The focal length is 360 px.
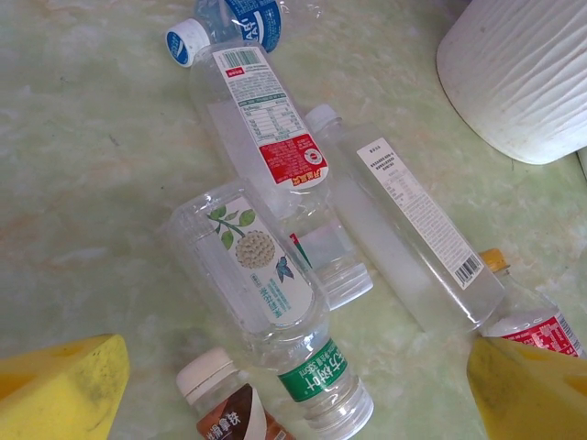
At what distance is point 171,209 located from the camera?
10.17 inches

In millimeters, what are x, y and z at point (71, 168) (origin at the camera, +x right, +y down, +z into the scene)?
(-151, -35, 244)

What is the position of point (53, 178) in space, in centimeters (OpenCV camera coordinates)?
(-15.9, -2.7, 23.7)

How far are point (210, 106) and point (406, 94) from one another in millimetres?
252

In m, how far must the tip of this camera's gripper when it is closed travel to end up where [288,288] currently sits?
0.108

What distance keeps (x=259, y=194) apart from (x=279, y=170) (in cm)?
2.2

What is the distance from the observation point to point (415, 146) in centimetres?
38.1

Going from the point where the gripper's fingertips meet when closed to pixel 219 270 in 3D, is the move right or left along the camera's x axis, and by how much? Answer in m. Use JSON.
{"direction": "left", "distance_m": 0.042}

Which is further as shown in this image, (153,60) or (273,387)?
(153,60)

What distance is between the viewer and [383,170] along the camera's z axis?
10.58 inches

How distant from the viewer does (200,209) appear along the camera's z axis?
0.672 ft

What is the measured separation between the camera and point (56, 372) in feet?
0.220

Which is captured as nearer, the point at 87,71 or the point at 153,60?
the point at 87,71

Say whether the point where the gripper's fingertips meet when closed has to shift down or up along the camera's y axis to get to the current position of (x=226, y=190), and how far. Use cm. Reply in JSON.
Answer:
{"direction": "up", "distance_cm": 4.7}

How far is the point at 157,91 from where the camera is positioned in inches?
11.51

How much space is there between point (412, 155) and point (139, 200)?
0.266 metres

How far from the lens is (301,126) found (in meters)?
0.253

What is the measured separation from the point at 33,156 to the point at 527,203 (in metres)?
0.478

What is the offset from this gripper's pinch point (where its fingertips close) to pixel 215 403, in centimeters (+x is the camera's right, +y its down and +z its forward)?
(-4.3, 6.9, 9.6)

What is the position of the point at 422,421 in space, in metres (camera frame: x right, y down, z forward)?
(0.095, 0.149, 0.264)

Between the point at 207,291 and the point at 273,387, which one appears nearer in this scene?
the point at 207,291

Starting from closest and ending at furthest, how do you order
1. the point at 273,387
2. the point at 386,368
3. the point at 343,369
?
the point at 343,369, the point at 273,387, the point at 386,368

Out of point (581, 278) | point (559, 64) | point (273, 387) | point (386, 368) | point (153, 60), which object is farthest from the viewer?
point (581, 278)

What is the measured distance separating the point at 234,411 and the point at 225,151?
172mm

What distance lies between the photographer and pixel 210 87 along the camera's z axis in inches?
9.75

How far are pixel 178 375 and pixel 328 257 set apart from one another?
11.6 centimetres

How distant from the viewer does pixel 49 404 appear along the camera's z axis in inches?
2.49
